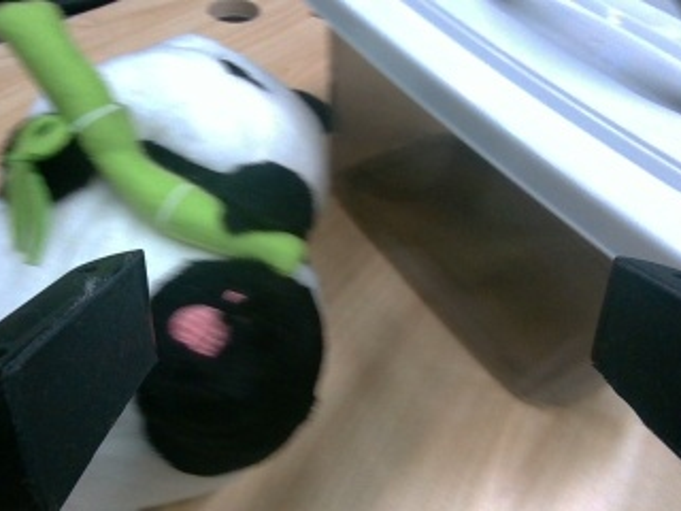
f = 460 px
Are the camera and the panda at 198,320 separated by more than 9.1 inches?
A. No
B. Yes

A

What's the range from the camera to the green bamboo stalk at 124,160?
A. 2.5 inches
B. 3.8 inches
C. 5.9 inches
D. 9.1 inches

C

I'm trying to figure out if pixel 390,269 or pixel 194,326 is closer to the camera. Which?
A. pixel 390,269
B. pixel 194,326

B

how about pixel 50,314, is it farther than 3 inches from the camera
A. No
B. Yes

A

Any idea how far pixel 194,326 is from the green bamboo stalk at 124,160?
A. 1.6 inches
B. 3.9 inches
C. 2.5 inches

C

